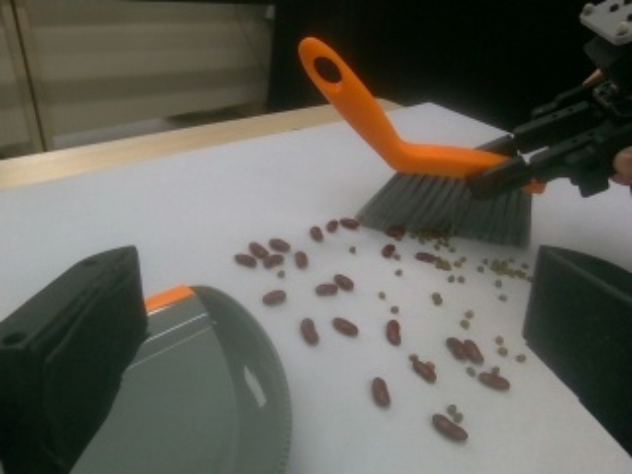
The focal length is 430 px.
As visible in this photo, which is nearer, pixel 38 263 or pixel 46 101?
pixel 38 263

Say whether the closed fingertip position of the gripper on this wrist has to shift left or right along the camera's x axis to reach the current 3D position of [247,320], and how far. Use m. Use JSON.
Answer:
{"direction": "left", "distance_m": 0.038}

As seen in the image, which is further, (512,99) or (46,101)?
(46,101)

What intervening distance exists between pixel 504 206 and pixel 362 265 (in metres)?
0.139

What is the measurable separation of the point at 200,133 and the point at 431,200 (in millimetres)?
304

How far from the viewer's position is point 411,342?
0.846 ft

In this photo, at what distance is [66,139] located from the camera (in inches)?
53.40

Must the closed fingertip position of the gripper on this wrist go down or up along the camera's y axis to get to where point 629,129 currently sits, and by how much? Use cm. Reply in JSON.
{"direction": "up", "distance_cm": 7.1}

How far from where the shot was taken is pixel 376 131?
0.304 m

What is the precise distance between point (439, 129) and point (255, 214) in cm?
35.8

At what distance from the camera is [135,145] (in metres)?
0.467

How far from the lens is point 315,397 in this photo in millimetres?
216

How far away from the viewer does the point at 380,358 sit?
9.61 inches

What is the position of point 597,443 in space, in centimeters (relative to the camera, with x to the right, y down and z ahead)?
(14.1, 10.4, 22.2)

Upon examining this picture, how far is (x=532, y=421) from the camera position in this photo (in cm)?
22.6

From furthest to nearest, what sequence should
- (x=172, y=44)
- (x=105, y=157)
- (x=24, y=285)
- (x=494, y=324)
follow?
(x=172, y=44), (x=105, y=157), (x=494, y=324), (x=24, y=285)

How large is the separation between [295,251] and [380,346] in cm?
9.7

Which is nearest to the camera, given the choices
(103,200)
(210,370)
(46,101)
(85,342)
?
(85,342)

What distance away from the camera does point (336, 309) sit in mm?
272

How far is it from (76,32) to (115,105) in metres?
0.249

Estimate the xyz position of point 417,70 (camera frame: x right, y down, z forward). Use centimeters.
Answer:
(27.6, -45.7, 118.8)

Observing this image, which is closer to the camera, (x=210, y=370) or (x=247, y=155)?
(x=210, y=370)

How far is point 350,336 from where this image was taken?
0.832 feet

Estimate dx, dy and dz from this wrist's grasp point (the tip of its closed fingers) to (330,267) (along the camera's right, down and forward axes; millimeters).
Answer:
(7, 14, 191)

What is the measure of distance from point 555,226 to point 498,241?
83mm

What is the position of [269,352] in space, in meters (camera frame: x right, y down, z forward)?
(-0.022, 0.054, 0.199)

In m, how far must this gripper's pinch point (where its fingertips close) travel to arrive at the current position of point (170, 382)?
0.134
